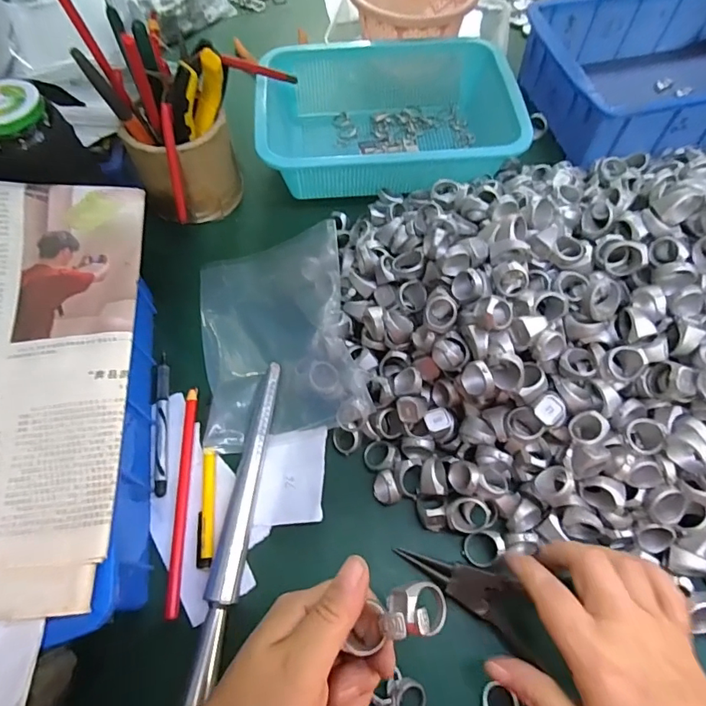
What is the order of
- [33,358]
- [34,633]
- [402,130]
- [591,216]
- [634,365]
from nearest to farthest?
[34,633], [33,358], [634,365], [591,216], [402,130]

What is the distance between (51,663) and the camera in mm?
242

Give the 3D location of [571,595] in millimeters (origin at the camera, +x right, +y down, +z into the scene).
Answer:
(120, 133, 257)

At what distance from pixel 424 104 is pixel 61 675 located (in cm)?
61.3

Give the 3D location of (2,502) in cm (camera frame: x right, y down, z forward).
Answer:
(-19.8, 8.4, 26.3)

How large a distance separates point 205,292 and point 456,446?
268 millimetres

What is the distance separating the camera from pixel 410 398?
1.131 ft

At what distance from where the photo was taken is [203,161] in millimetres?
436

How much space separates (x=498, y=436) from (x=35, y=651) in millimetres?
299

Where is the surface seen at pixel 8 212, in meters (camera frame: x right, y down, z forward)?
(-0.239, -0.098, 0.325)

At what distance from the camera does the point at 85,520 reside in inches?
10.04

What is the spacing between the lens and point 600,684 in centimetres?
22.5

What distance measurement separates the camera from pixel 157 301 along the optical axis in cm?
44.8

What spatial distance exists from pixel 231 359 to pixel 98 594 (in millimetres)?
199

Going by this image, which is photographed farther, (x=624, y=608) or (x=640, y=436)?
(x=640, y=436)

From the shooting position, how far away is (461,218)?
39.6 centimetres

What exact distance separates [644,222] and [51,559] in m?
0.442

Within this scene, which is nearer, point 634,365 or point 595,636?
point 595,636

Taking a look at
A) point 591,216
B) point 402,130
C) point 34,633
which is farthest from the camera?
point 402,130

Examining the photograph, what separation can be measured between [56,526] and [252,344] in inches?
7.99

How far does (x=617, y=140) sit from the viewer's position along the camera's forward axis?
19.09 inches

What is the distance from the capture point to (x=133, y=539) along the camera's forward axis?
1.103 feet

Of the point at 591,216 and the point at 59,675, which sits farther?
the point at 591,216
